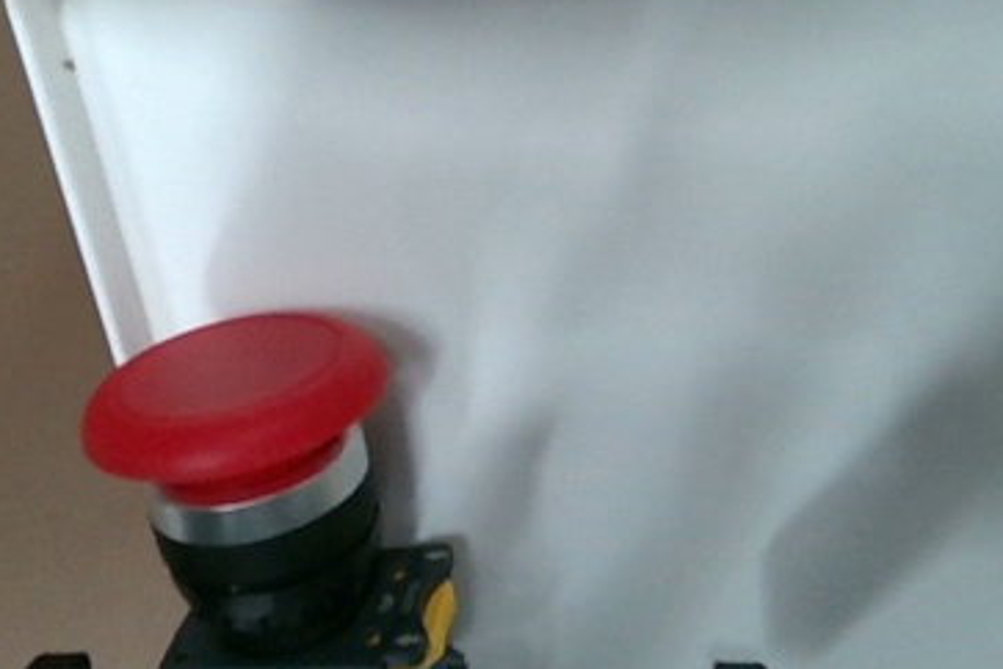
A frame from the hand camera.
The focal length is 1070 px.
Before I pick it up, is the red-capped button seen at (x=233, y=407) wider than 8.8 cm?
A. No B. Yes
A. No
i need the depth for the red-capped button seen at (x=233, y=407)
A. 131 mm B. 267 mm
A. 131 mm
